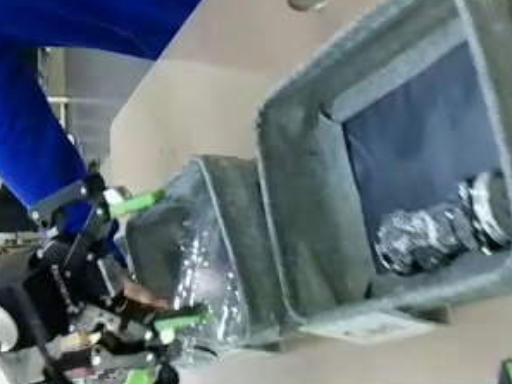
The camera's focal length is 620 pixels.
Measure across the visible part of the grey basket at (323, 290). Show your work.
Actual span ~ 22.9 cm
Edge pixels: (374, 9), (447, 303)
Span in the image = sqrt((447 - 374)**2 + (303 - 9)**2) = 303 px
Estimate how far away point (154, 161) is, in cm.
110.9
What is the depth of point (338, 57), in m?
0.532
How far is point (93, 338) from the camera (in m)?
0.459
